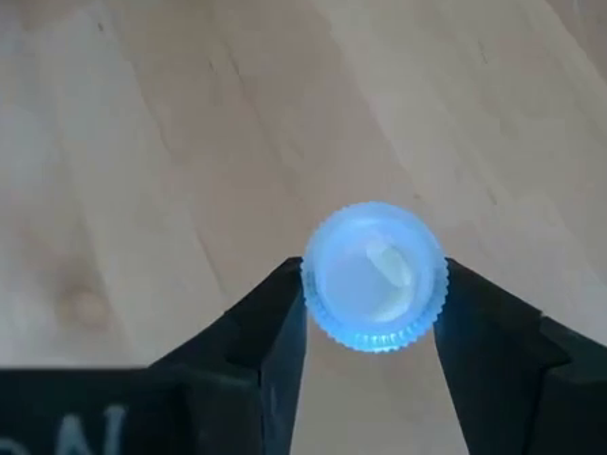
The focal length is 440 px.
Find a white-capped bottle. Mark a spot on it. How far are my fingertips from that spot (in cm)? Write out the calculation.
Where the fingertips would meet: at (366, 280), depth ~ 10.9 cm
White-capped bottle: at (376, 277), depth ~ 8.9 cm
Ahead = object depth - fingertip depth = 8.9 - 10.9 = -2.0 cm
Right of the fingertips ~ 0.0 cm
Down from the fingertips ~ -0.4 cm
Straight-line distance = sqrt(ahead**2 + right**2 + down**2) = sqrt((-2.0)**2 + 0.0**2 + (-0.4)**2) = 2.0 cm
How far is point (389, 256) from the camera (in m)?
0.089
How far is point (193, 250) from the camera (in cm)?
19.2
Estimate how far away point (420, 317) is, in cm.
8.7
